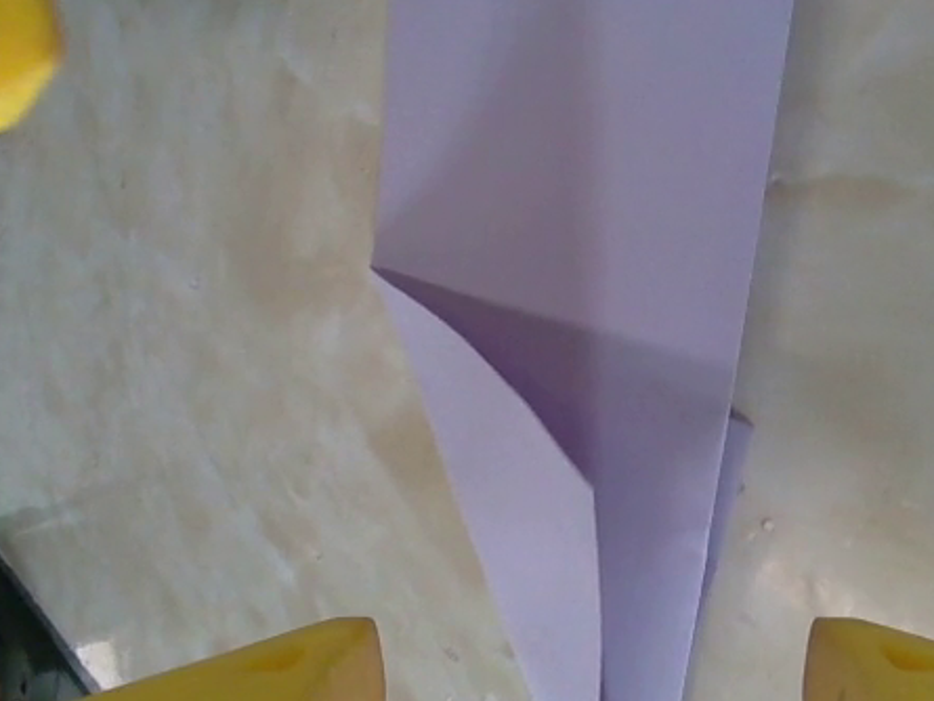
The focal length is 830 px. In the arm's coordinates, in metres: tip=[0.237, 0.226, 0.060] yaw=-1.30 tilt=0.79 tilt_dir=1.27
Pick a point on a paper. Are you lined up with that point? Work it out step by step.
Paper: pixel (592, 3)
Spot straight below the gripper: (792, 558)
Offset right in the image ≈ -0.038 m
Offset up in the image ≈ 0.095 m
Image right, in the arm's axes = (cos(yaw), sin(yaw)) = (cos(-1.30), sin(-1.30)) = (0.267, -0.964)
Image up, in the arm's axes = (-sin(yaw), cos(yaw)) = (0.964, 0.267)
Move = offset right × image right + offset up × image up = -0.038 × (0.267, -0.964) + 0.095 × (0.964, 0.267) = (0.081, 0.062) m
Target = tip + move = (0.237, 0.226) + (0.081, 0.062) = (0.318, 0.288) m
Length of the move = √(0.081² + 0.062²) = 0.102 m
Lined up (within 0.02 m)? 0.102 ≥ 0.02, so no
